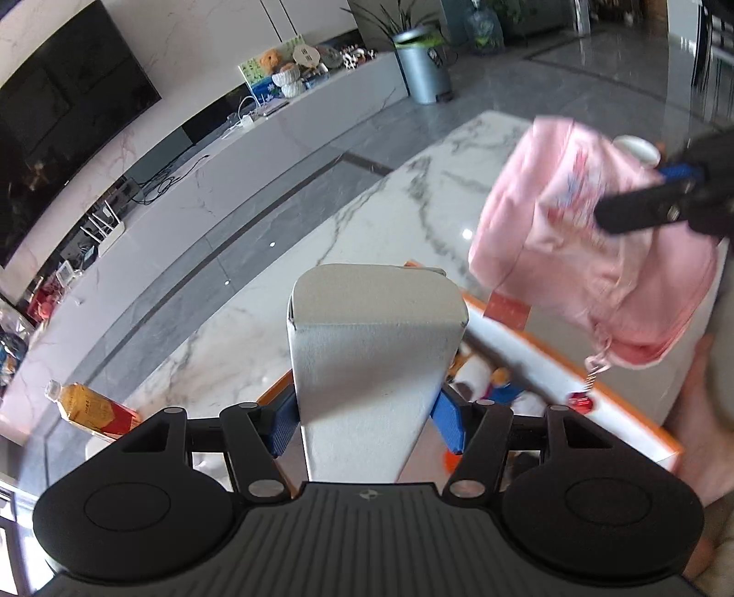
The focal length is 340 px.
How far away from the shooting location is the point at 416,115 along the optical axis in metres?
1.609

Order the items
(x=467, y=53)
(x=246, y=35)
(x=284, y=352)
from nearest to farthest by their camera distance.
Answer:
(x=284, y=352) → (x=246, y=35) → (x=467, y=53)

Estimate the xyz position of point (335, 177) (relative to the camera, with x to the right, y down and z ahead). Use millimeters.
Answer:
(-147, -581, 1465)

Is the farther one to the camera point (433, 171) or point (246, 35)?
point (246, 35)

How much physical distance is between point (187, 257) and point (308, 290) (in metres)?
1.694

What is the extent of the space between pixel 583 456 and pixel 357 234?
51.2cm

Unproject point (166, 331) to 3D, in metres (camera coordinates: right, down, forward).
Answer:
(-0.846, 0.103, 1.262)

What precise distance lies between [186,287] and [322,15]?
1668mm

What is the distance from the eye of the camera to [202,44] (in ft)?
3.855

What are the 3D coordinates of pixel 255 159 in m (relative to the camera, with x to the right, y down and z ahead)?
(-0.556, -0.730, 1.522)

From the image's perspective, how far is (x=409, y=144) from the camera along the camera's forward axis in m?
1.446

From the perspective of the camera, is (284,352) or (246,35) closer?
(284,352)

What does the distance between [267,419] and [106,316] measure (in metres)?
1.887

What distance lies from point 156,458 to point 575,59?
2892 millimetres

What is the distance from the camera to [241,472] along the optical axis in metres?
0.065

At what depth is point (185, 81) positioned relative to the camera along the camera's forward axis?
125.4 centimetres

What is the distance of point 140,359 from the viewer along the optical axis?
4.056 feet

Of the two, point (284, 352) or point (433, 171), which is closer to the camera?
point (284, 352)

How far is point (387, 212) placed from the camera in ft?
1.816

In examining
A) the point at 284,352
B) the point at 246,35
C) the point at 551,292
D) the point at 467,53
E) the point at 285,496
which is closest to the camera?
the point at 285,496

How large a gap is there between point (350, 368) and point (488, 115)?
2.508ft

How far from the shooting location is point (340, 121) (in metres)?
1.664

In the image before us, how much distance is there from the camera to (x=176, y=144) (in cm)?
148.3
